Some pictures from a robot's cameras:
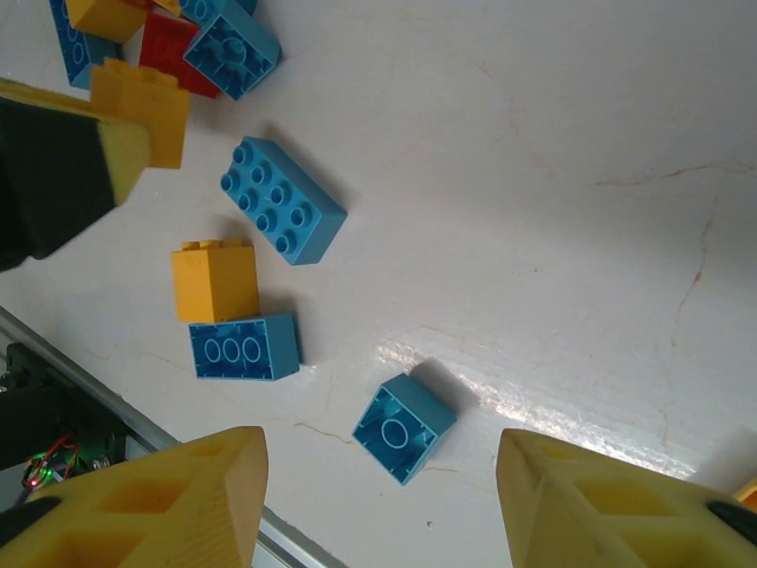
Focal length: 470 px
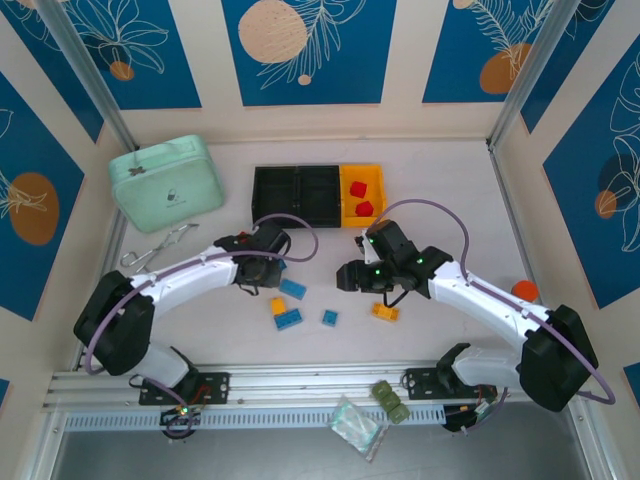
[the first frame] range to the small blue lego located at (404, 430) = 191 mm
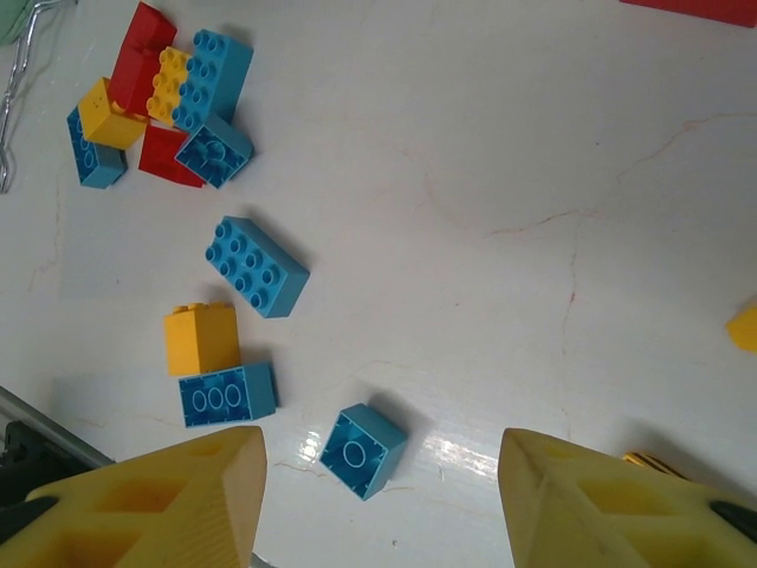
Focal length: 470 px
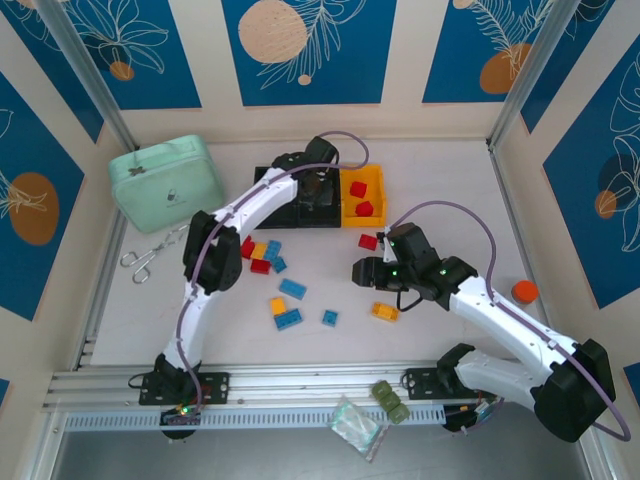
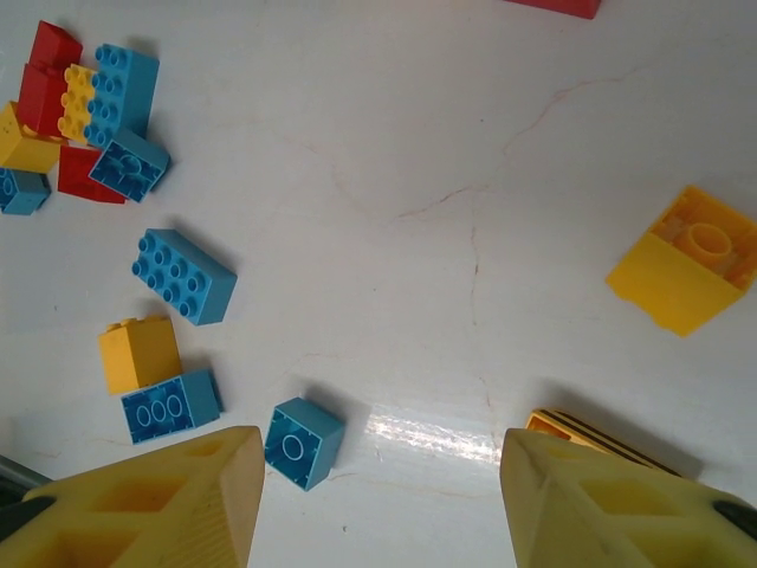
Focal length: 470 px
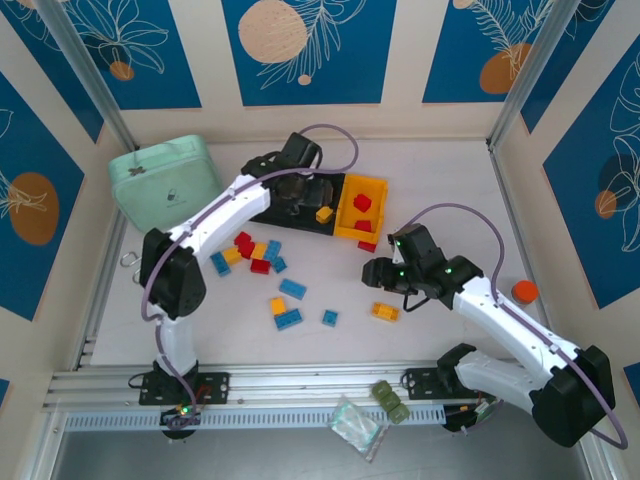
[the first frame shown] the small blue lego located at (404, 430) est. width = 33 mm
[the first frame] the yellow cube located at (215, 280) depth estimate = 238 mm
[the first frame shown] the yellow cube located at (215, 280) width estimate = 44 mm
